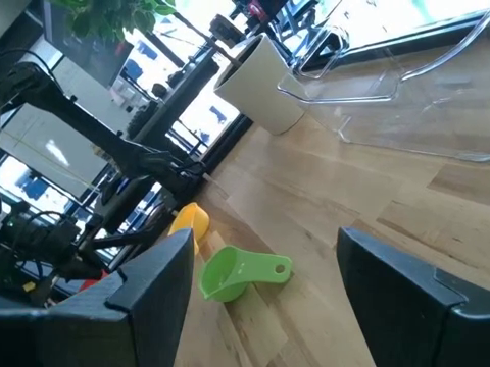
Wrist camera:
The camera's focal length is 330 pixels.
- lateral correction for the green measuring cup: Left.
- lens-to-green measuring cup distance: 0.369 metres.
